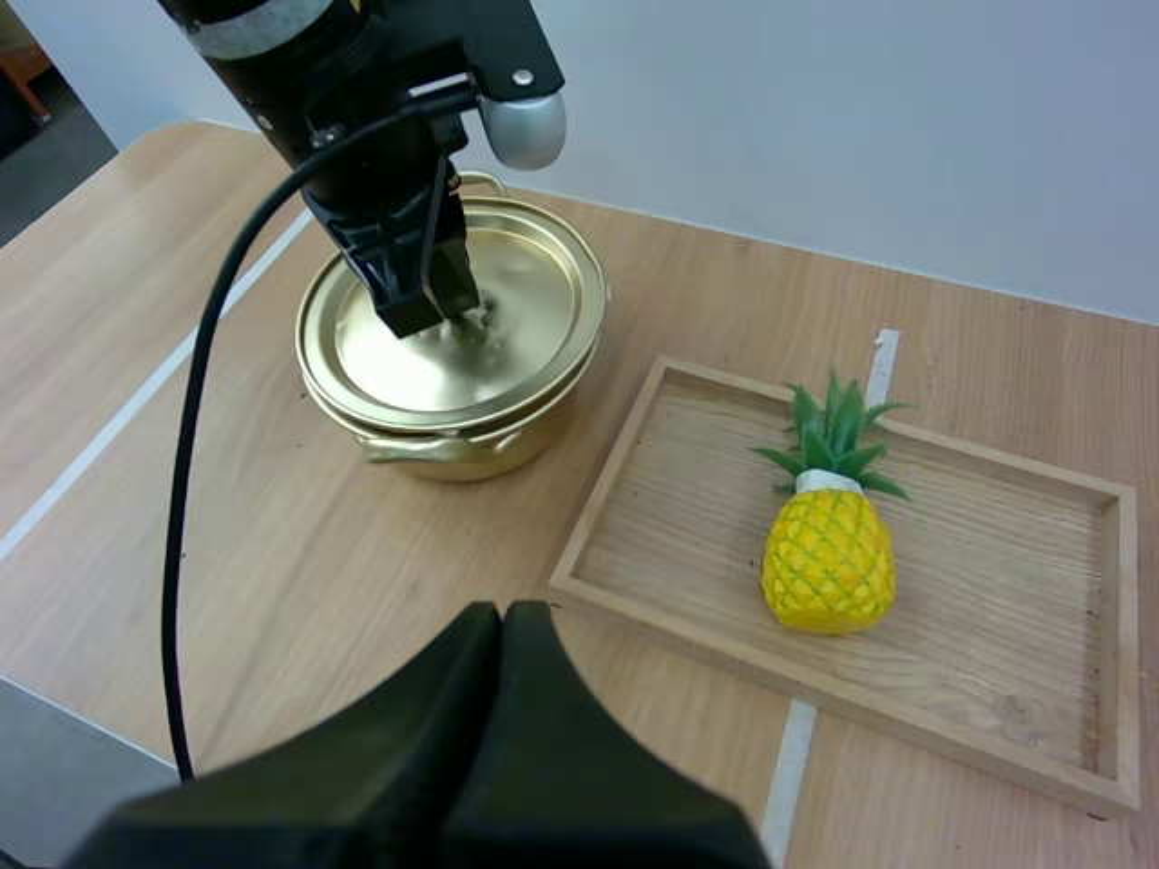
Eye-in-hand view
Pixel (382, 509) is 0 cm above the work surface.
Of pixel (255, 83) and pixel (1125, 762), pixel (255, 83) is higher.
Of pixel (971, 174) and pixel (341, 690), pixel (971, 174) is higher.
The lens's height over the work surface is 35 cm.
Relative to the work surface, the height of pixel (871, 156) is 8 cm.
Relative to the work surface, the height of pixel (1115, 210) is 7 cm.
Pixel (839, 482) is 6 cm above the work surface.
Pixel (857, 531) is 7 cm above the work surface.
